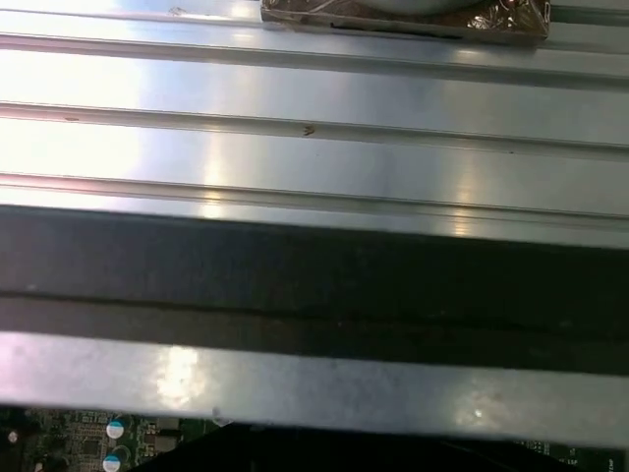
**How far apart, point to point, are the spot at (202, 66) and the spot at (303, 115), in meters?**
0.064 m

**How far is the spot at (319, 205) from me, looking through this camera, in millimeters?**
222 mm

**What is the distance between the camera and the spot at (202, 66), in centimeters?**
21.9 cm

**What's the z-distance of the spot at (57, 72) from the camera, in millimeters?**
218 mm

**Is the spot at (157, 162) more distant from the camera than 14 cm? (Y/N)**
Y

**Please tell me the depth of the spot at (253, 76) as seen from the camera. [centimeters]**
21.8 cm

